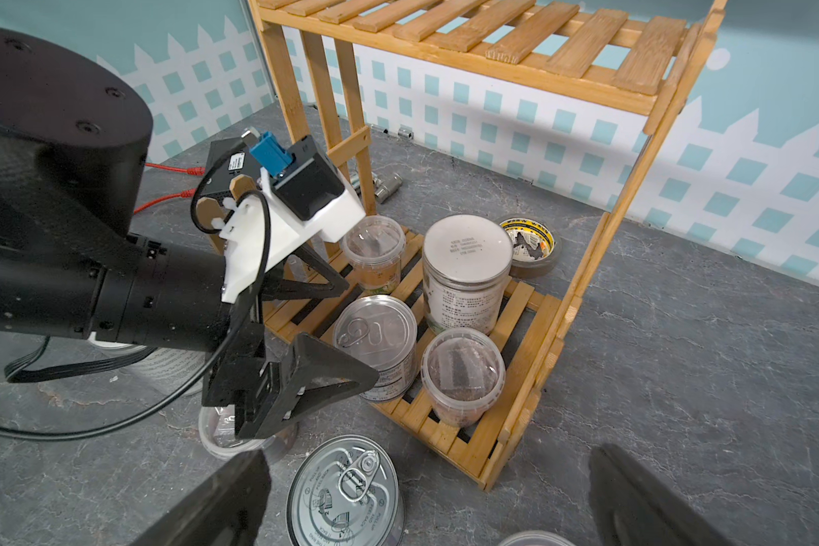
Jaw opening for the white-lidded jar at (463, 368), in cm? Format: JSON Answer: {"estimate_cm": 6.8}
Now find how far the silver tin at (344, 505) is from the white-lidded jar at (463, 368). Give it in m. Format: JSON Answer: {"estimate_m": 0.127}
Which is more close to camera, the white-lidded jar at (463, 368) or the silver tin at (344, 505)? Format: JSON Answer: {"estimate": "silver tin"}
